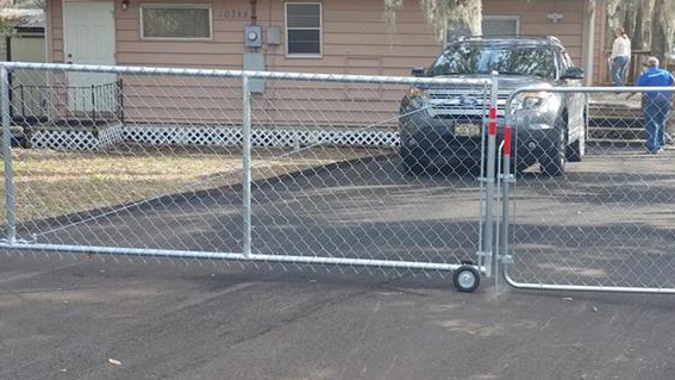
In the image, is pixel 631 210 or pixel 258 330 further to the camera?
pixel 631 210

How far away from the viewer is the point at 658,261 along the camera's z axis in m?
6.92

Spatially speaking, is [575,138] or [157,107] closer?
[575,138]

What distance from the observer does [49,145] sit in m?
14.9

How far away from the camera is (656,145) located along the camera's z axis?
11169mm

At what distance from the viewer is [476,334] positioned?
209 inches

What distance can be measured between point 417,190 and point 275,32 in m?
7.10

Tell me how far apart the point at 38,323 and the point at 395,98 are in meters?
11.0

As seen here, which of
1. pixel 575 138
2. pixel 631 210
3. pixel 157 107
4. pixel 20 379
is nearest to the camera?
pixel 20 379

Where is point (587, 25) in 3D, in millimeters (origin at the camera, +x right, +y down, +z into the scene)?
(4502, -2957, 15477)

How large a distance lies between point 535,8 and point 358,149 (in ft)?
13.9

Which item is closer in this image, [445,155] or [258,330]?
[258,330]

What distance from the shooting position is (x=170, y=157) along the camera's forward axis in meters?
13.8

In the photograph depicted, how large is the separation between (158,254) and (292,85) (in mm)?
10477

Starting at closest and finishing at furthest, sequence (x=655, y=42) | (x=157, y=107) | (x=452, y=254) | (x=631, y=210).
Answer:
(x=452, y=254) < (x=631, y=210) < (x=157, y=107) < (x=655, y=42)

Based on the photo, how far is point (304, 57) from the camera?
1643 centimetres

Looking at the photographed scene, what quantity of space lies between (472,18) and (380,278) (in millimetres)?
8624

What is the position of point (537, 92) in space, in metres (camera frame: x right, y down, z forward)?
(1.30, -0.63, 5.61)

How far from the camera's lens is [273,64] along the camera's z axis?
1648 centimetres

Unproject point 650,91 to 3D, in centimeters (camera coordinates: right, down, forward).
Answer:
(190, -60, 520)

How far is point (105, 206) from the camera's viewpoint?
9.27 metres

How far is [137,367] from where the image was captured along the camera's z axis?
487 centimetres

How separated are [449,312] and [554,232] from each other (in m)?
2.60
